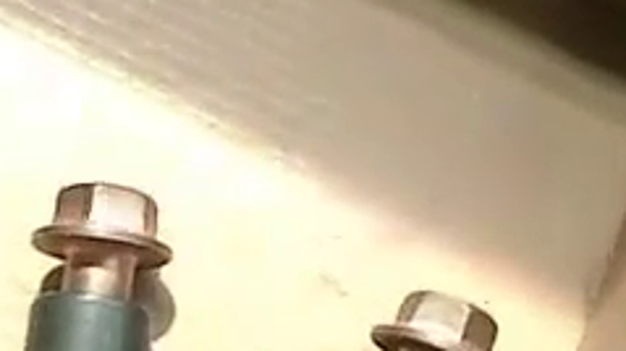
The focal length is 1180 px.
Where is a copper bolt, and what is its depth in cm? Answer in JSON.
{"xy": [103, 231], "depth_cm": 17.1}
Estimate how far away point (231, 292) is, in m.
0.189
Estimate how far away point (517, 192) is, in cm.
20.3
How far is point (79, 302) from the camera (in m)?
0.168
